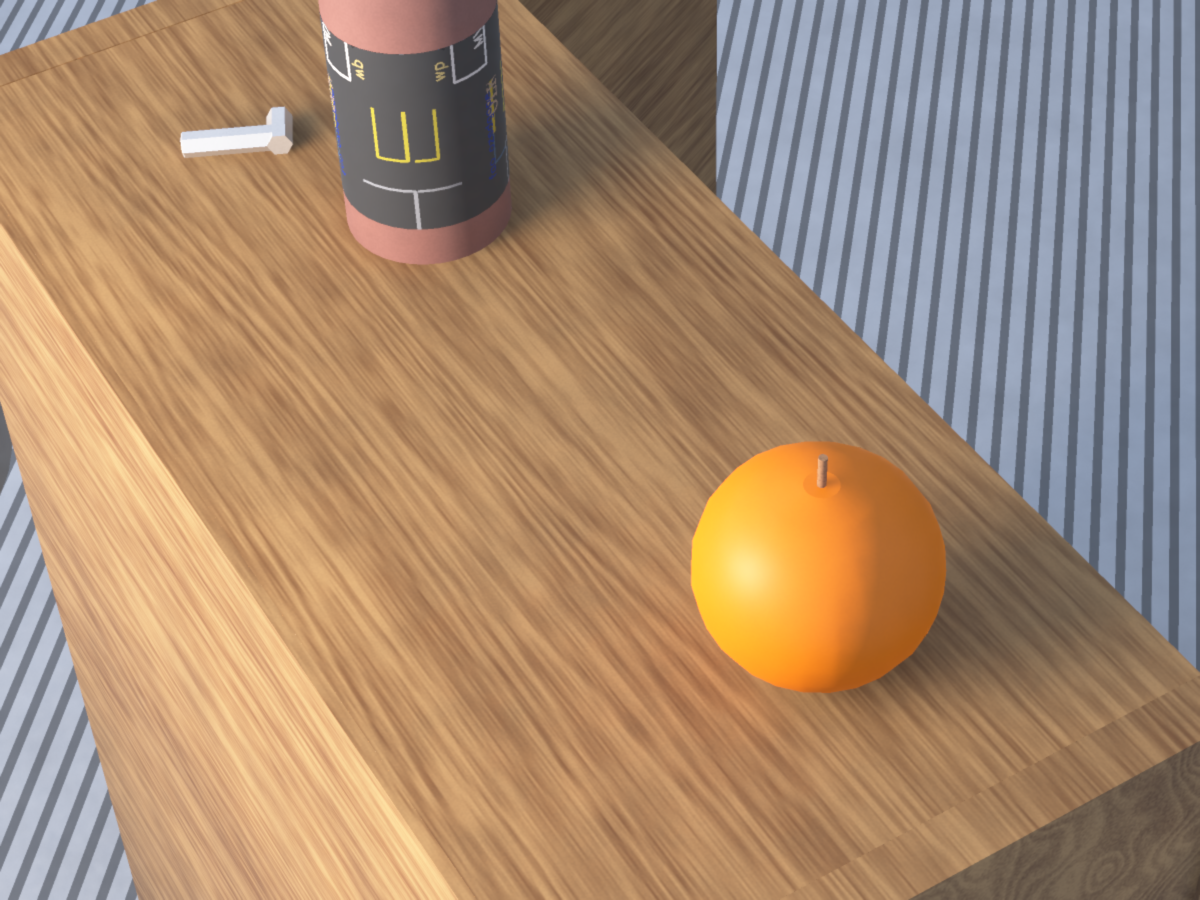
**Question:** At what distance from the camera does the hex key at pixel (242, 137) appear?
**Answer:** 864 mm

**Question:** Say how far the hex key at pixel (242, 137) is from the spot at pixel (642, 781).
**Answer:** 305 mm

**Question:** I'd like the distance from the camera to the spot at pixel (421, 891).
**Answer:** 682 mm

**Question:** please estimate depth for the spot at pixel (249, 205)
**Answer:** 849 mm

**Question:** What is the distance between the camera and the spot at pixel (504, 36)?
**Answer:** 913 mm

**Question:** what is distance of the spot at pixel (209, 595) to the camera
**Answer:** 781 mm

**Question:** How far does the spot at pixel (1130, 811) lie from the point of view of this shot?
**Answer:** 681 mm

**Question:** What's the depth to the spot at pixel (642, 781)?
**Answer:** 673 mm

